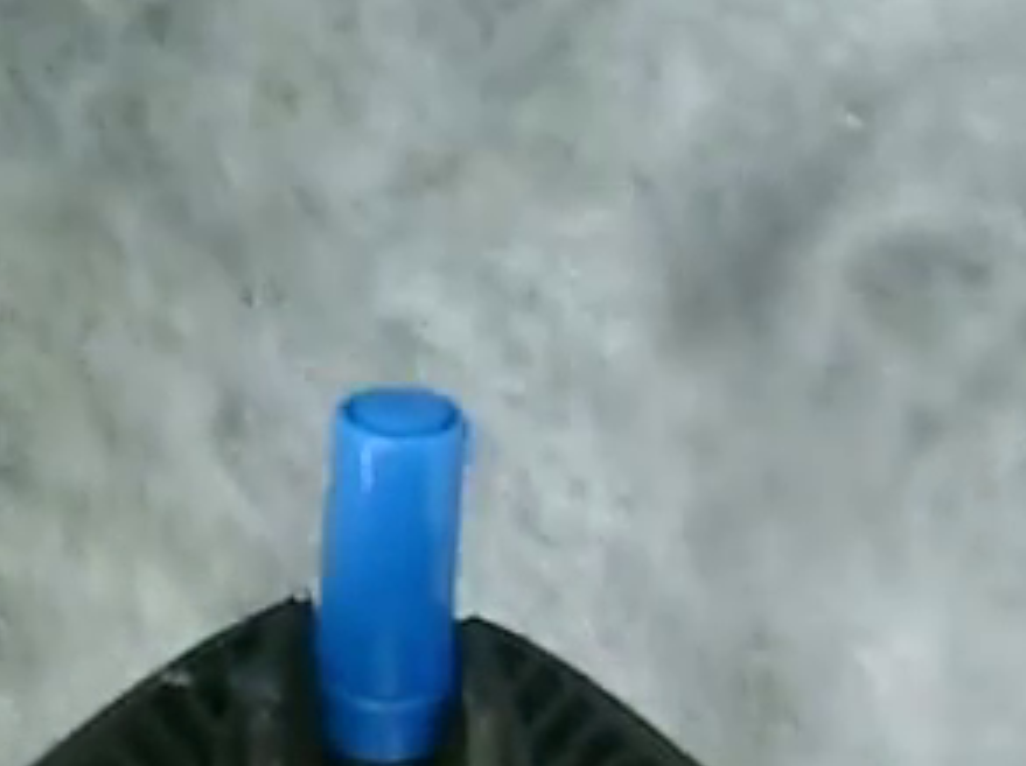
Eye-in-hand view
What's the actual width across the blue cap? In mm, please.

11 mm

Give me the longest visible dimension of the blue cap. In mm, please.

30 mm

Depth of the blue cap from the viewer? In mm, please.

124 mm

